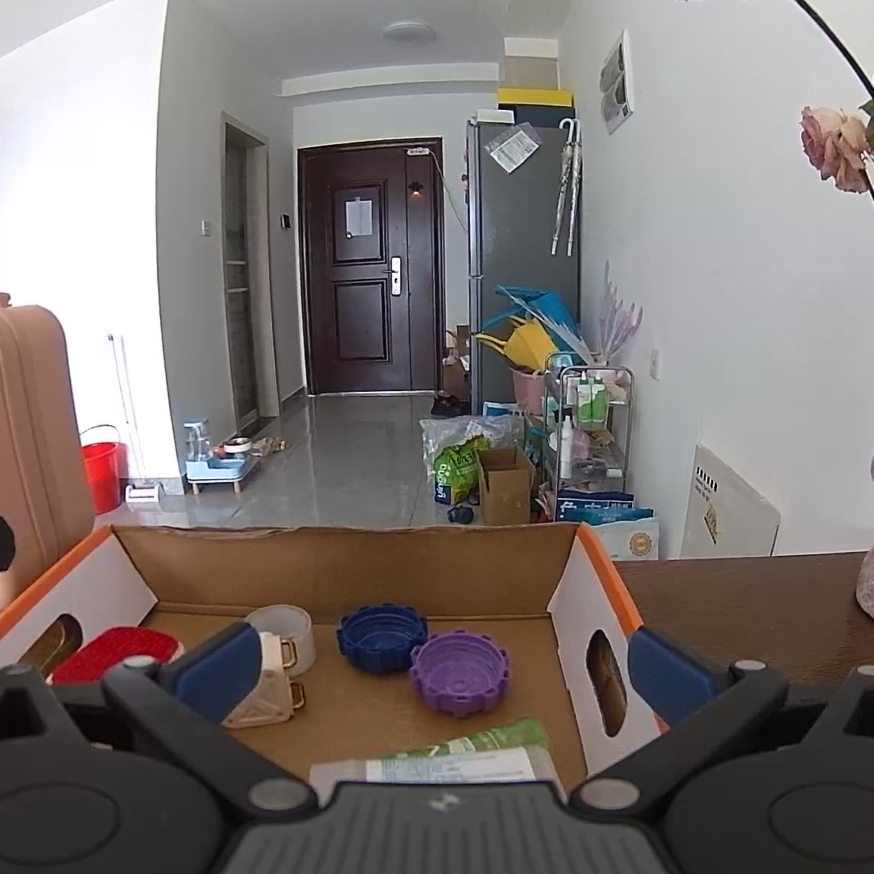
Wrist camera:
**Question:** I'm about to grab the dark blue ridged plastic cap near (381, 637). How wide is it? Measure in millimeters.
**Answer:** I'd say 52 mm.

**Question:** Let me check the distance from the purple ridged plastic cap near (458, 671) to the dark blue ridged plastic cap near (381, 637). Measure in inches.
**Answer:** Straight line: 2.2 in.

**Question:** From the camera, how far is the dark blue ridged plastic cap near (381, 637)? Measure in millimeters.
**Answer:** About 324 mm from the camera.

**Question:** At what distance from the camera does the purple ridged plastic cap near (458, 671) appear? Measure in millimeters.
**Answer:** Its depth is about 291 mm.

